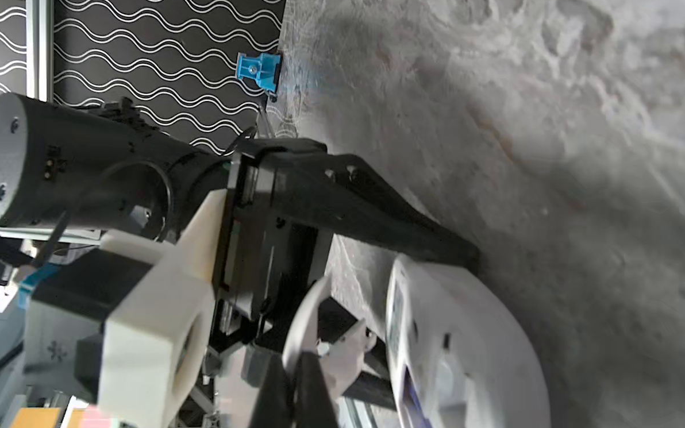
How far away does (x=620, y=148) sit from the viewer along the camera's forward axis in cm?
11.7

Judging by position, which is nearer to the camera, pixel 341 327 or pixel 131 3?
pixel 341 327

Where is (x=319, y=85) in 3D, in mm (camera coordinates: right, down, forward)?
(-25, -124, 384)

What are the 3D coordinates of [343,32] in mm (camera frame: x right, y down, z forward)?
(0, -153, 334)

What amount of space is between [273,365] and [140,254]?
0.212 ft

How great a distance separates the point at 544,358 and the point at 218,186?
158mm

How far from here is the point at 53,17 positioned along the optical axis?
56.1 cm

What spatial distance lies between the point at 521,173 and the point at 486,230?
0.026 m

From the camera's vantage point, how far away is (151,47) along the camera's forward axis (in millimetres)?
627

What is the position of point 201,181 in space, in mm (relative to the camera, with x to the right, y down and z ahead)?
(-81, -18, 211)

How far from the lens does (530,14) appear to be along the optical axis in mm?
147

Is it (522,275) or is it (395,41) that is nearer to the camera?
(522,275)

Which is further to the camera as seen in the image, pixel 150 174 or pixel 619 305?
pixel 150 174

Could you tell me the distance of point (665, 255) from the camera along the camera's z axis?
4.23 inches

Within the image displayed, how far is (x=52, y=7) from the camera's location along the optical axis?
21.52 inches

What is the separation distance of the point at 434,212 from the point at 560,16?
9.0 centimetres

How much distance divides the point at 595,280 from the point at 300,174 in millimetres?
102

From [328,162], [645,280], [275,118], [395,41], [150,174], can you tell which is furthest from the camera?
[275,118]

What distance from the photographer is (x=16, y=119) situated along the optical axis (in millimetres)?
153

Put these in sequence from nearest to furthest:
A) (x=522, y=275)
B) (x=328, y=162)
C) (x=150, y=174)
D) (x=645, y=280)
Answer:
(x=645, y=280) < (x=522, y=275) < (x=328, y=162) < (x=150, y=174)

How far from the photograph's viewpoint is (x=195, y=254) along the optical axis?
0.475 feet

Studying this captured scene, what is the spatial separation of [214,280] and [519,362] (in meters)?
0.130

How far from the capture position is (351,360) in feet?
0.601
